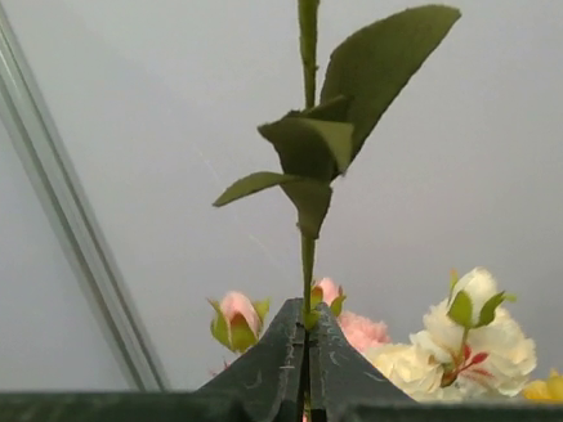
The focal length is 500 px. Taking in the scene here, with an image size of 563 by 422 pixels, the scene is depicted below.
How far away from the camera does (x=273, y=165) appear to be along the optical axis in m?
0.505

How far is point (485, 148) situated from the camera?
0.461 m

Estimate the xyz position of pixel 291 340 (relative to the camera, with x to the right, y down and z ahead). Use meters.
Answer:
(0.002, 0.028, 0.107)

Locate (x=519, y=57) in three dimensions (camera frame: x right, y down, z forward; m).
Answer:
(0.210, -0.135, 0.438)

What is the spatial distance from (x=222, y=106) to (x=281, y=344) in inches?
16.46

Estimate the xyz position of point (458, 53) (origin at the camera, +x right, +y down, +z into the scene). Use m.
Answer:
(0.158, -0.140, 0.448)

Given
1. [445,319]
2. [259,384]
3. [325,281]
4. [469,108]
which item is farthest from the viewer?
[469,108]

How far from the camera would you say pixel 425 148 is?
1.549 feet

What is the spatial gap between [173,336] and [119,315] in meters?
0.063

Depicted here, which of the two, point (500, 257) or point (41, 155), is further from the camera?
point (41, 155)

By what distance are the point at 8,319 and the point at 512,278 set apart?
467 mm

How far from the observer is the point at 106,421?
33mm

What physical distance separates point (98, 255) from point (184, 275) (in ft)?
0.303

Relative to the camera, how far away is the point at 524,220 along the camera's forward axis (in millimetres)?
468

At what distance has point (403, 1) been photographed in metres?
0.445

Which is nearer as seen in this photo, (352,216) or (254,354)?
(254,354)

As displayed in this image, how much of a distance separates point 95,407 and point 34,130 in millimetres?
546

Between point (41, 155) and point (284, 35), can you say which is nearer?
point (284, 35)

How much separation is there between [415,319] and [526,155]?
0.639 feet

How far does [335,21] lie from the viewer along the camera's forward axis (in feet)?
1.512

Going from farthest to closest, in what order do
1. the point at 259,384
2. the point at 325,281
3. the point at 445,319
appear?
the point at 325,281 > the point at 445,319 > the point at 259,384

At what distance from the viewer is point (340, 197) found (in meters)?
0.498

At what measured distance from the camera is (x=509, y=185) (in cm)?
46.4
